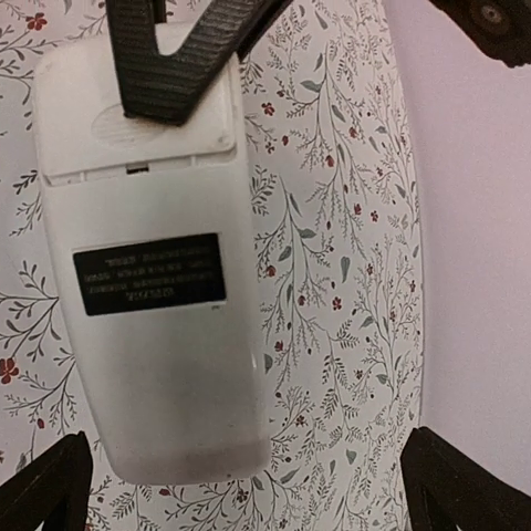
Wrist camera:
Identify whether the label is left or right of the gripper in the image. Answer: Left
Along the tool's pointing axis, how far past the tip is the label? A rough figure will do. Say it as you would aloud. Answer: Two centimetres
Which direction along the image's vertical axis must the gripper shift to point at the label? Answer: Up
